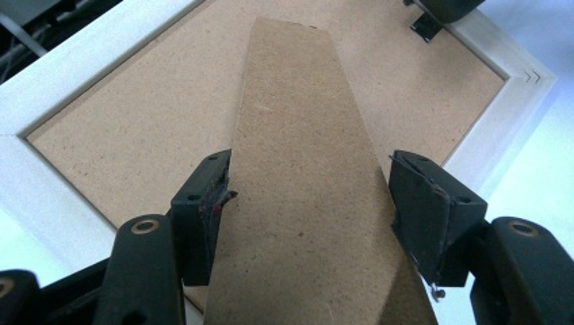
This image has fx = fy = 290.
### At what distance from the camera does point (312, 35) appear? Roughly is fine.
19 cm from the camera.

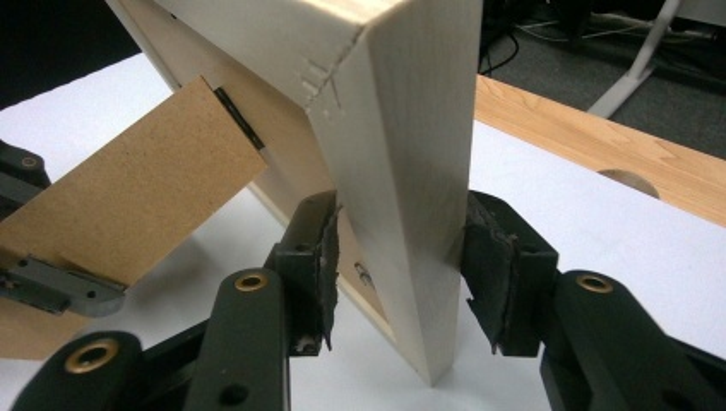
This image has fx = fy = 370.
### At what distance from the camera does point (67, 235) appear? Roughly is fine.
16 cm from the camera.

